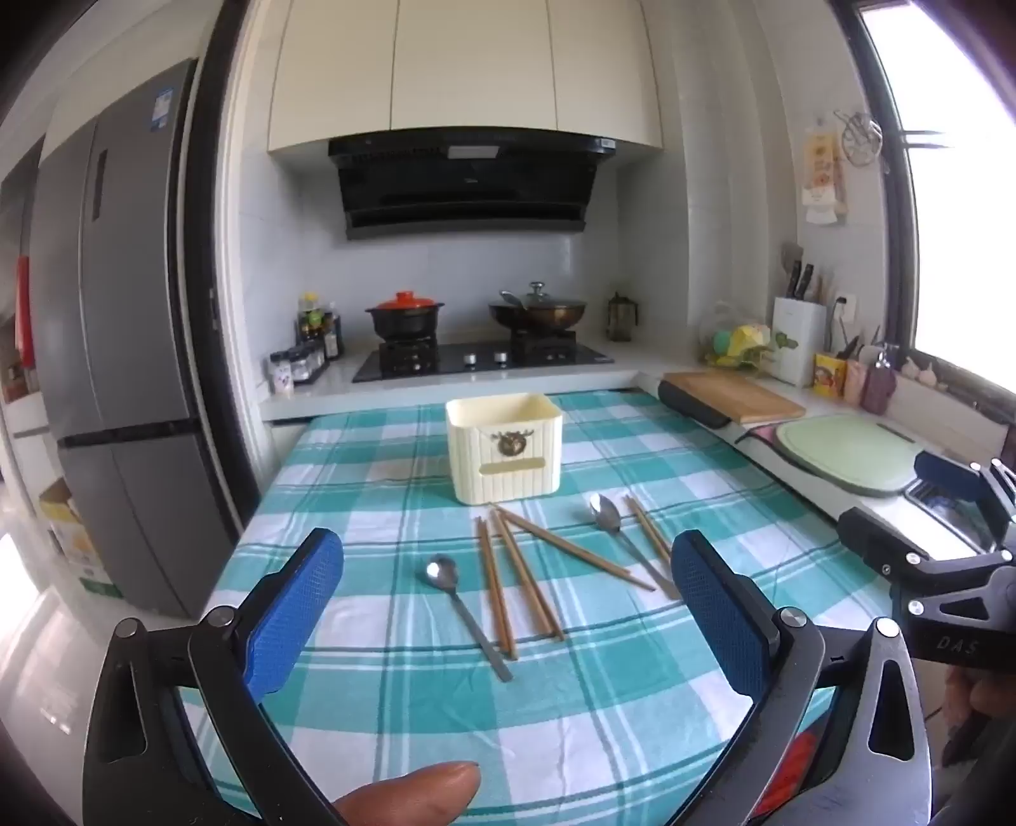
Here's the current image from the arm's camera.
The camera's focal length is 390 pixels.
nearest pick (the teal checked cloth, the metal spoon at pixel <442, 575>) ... the teal checked cloth
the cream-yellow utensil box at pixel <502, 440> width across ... 160 millimeters
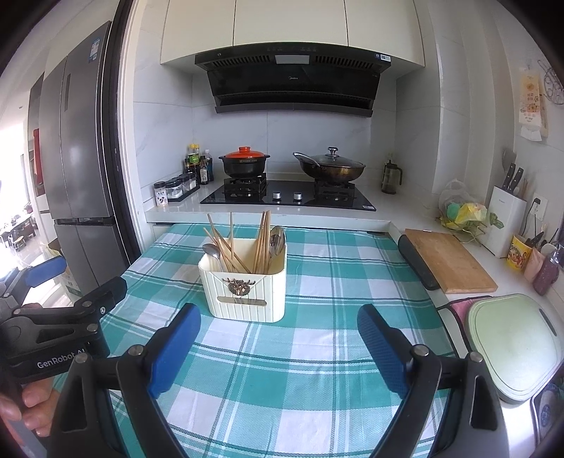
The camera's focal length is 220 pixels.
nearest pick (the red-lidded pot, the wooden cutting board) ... the wooden cutting board
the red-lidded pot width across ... 204 millimeters
